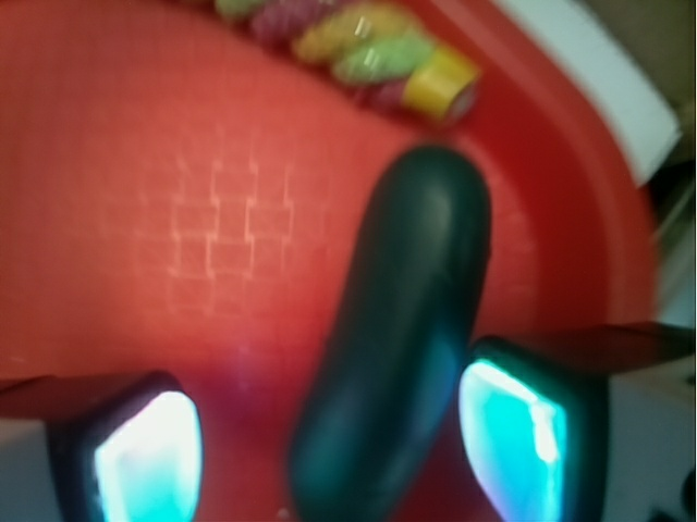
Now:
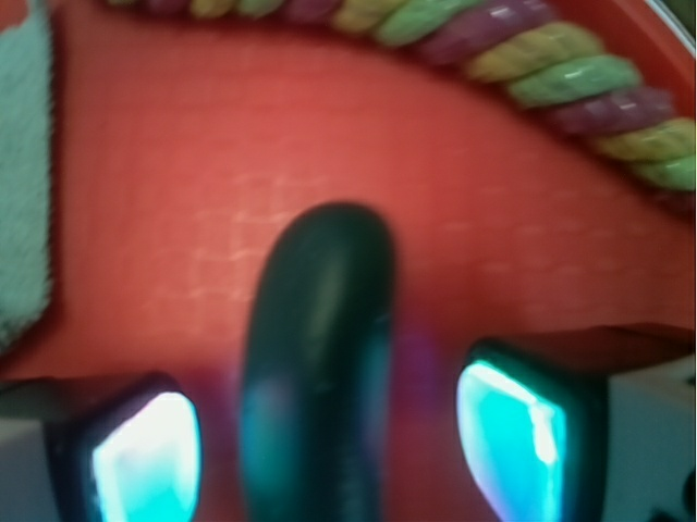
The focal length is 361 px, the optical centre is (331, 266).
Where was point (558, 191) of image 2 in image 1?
[256, 100]
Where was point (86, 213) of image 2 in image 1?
out of view
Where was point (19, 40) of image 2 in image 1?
out of view
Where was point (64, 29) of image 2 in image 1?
out of view
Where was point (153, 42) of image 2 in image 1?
out of view
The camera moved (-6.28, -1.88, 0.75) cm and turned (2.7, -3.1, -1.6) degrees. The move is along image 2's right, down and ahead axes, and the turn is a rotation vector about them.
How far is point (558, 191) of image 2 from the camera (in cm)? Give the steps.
Match in image 1: (256, 100)
Lens distortion: too large to triangulate
Depth: about 7.8 cm
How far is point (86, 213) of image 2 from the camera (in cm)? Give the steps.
Match in image 1: out of view, so can't triangulate
Depth: about 7.9 cm
